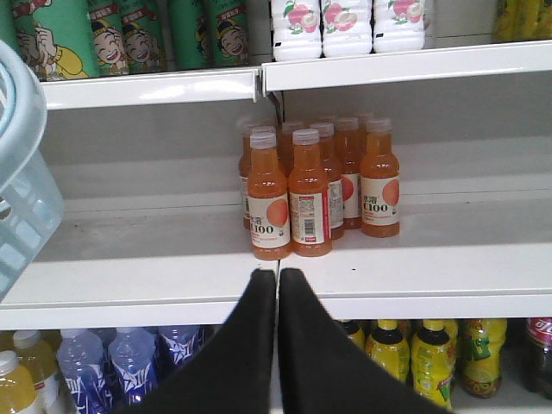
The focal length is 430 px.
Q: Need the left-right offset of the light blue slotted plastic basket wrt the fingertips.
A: Around 13.1 cm left.
